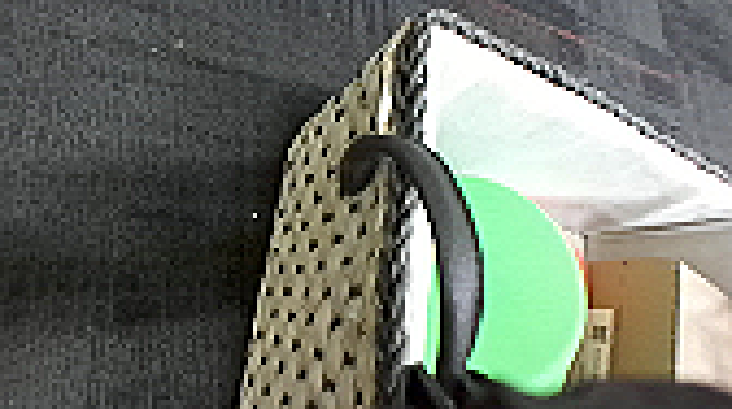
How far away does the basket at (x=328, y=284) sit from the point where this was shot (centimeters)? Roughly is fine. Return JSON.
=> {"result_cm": 20}
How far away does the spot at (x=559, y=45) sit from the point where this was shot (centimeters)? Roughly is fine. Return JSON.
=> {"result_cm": 56}
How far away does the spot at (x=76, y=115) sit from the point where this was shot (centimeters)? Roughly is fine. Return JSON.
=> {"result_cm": 26}
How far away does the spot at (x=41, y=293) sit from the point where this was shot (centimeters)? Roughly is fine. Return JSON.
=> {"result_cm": 23}
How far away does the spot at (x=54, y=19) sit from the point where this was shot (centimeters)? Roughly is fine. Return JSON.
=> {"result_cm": 26}
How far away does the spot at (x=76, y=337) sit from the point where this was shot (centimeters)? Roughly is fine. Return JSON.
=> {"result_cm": 24}
